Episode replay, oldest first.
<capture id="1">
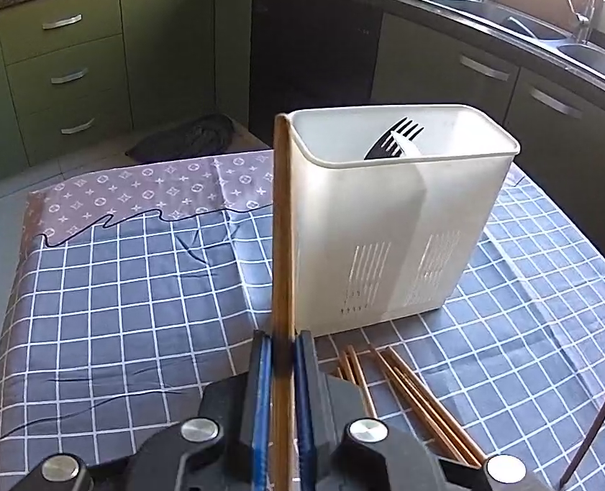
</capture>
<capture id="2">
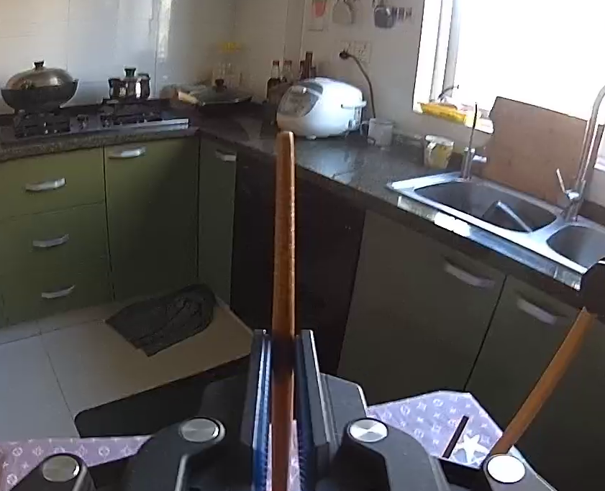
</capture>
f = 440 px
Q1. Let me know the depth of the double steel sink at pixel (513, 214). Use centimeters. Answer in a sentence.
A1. The depth of the double steel sink at pixel (513, 214) is 105.1cm.

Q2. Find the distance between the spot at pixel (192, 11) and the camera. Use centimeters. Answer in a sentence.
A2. Looking through the camera, the spot at pixel (192, 11) is about 196.6cm away.

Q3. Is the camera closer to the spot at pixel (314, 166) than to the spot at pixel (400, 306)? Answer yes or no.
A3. no

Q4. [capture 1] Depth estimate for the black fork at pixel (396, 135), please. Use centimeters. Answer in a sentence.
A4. The black fork at pixel (396, 135) sits 24.5cm from the camera.

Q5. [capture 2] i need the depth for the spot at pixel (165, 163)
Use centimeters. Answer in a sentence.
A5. The distance between the lens and the spot at pixel (165, 163) is 164.3cm.

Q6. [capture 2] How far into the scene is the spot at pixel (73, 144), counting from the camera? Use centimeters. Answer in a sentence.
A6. Looking through the camera, the spot at pixel (73, 144) is about 137.1cm away.

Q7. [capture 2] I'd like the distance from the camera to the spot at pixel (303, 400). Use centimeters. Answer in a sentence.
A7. Along the camera's viewing axis, the spot at pixel (303, 400) is 9.0cm out.

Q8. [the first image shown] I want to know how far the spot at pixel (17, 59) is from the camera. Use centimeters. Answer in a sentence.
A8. From where the picture was taken, the spot at pixel (17, 59) is about 122.6cm away.

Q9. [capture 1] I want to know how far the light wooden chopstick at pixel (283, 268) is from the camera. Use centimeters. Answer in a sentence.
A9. The estimated depth of the light wooden chopstick at pixel (283, 268) from the camera is 13.1cm.

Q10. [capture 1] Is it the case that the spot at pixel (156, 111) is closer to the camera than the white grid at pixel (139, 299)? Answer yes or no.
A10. no

